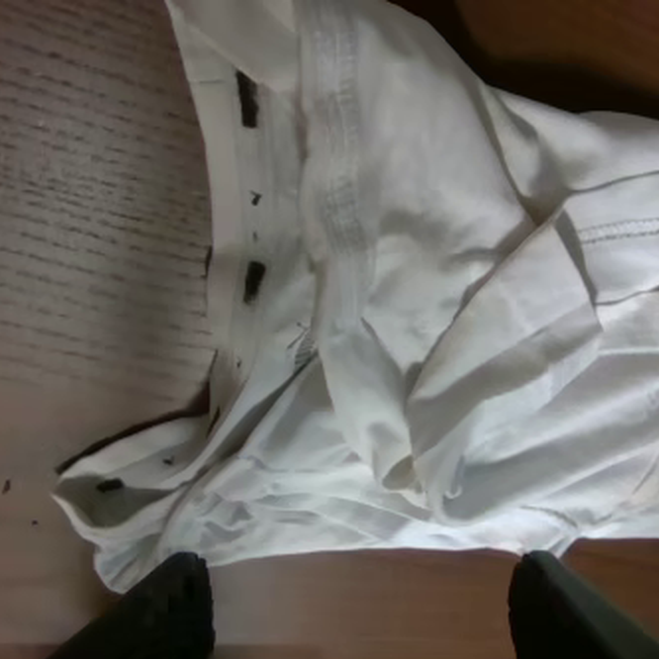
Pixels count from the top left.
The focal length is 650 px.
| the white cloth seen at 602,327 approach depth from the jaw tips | 138 millimetres |
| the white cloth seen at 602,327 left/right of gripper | right |
